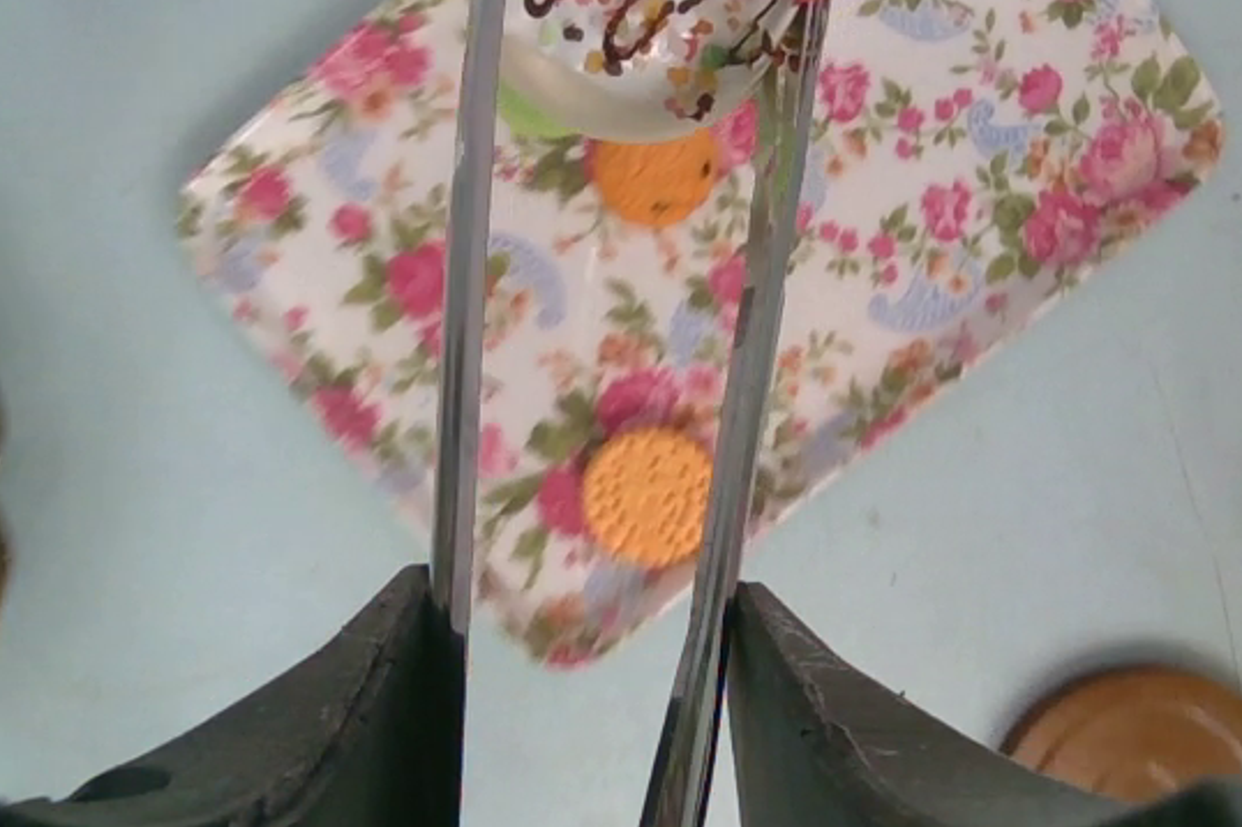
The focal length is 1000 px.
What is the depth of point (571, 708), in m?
0.37
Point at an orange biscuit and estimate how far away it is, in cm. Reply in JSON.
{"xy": [647, 479], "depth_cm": 34.2}
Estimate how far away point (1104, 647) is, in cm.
36.1
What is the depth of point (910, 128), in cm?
33.4
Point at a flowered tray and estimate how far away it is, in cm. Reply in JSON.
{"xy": [1021, 121], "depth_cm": 33.4}
